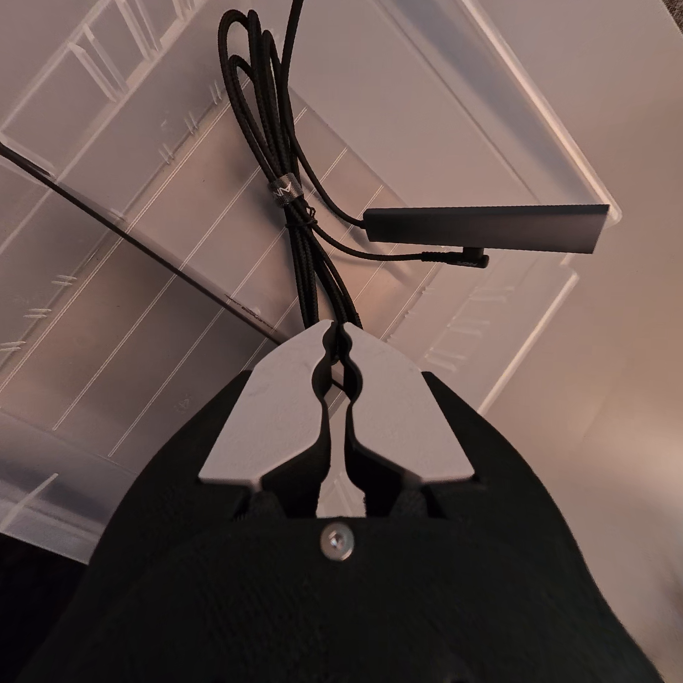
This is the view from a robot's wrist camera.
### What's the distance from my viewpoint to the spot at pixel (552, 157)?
About 129 millimeters.

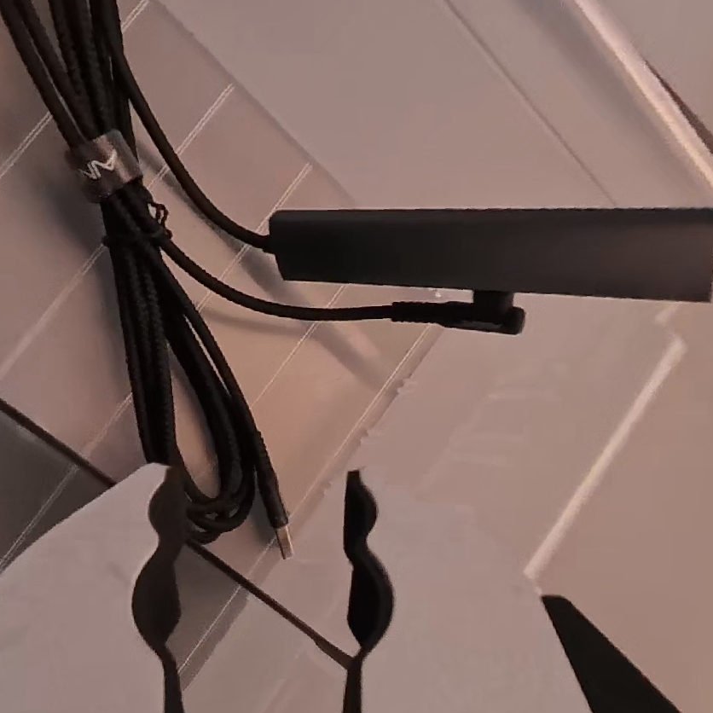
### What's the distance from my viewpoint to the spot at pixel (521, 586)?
About 95 millimeters.

